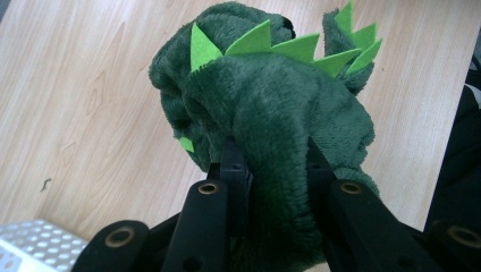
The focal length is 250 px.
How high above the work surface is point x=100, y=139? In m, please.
0.000

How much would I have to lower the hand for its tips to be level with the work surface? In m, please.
0.165

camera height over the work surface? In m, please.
0.277

